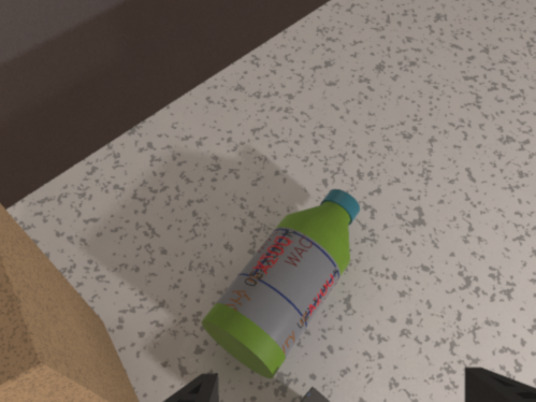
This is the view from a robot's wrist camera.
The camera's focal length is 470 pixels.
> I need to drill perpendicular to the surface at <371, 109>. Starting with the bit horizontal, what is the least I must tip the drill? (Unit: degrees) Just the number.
90
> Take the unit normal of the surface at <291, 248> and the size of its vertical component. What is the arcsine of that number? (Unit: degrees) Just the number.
78
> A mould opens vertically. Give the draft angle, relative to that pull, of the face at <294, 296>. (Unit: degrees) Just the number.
62
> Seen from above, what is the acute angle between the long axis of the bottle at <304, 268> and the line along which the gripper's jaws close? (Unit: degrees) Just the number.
53
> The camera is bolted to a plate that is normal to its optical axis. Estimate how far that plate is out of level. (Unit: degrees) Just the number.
30
